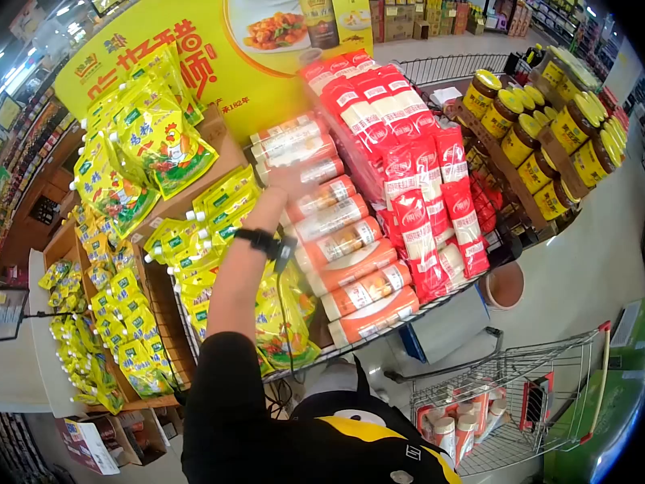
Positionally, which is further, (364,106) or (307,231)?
(307,231)

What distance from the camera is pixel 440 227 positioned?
2.069ft

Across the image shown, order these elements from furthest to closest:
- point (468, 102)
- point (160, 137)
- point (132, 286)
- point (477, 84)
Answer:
point (132, 286), point (468, 102), point (477, 84), point (160, 137)

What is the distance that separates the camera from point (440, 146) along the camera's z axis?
1.764 ft

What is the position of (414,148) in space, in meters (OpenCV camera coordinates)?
(0.214, -0.215, 0.515)

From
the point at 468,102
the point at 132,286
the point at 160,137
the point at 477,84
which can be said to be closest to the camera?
the point at 160,137

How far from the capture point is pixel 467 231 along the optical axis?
591 mm

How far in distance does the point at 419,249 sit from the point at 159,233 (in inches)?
26.73

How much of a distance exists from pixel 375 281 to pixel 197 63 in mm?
792

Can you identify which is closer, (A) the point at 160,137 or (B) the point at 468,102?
(A) the point at 160,137

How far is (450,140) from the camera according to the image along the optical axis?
529mm

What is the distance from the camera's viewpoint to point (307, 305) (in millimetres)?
621

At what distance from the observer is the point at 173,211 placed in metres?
0.531

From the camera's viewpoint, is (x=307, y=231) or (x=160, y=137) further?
(x=307, y=231)

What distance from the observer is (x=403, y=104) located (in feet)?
1.793

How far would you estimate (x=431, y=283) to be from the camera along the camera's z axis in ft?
1.959

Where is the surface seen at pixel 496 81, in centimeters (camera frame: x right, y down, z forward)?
(49.6, -44.3, 45.0)

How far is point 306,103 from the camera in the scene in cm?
76.7

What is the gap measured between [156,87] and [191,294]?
1.770ft

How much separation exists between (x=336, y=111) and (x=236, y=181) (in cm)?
31.3

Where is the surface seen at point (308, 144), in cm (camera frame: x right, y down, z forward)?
(-4.0, -28.7, 69.3)

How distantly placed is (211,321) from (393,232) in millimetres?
460

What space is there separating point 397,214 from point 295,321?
35.7cm
